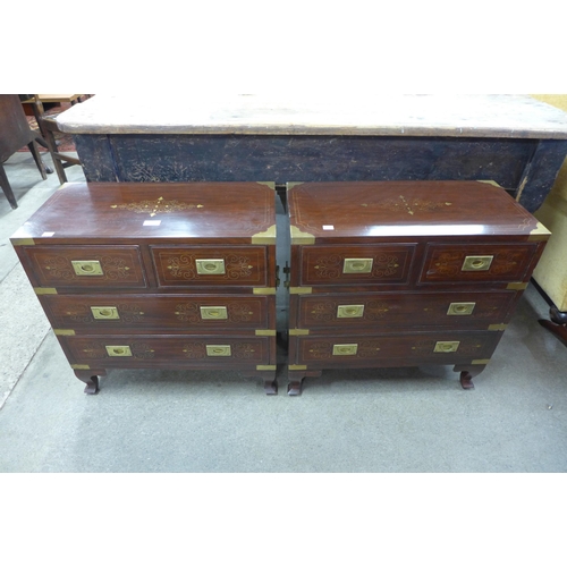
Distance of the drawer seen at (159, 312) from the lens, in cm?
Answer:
It's roughly 156.4cm from the lens.
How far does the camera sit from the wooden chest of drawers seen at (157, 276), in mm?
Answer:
Its depth is about 1474mm.
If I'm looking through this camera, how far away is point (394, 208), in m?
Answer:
Estimated at 1.544m.
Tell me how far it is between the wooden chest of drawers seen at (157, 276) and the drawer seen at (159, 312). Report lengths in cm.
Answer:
Somewhere around 14.4cm.
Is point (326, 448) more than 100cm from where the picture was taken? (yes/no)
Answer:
Yes
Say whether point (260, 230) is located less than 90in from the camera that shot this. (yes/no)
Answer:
Yes
